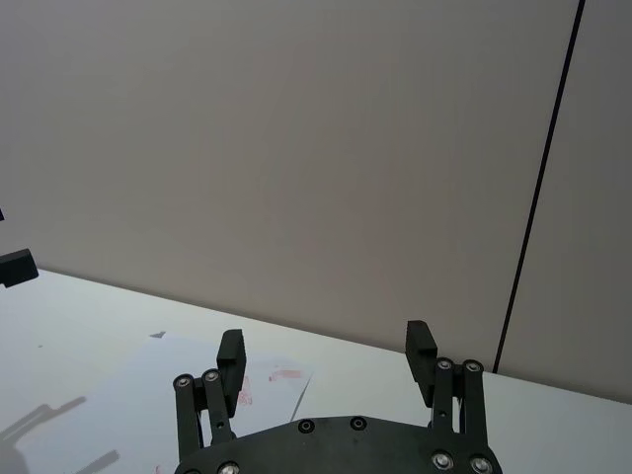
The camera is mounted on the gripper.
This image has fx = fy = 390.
Input: i need the depth for the point at column 136, row 209
Give it in meters.
Output: 0.518
Input: Is the camera more than 0.5m away from the point at column 476, row 165? Answer yes or no.
Output: No
Input: Tell me the distance between the camera and the point at column 60, row 14. Give it in meters.
Output: 0.443
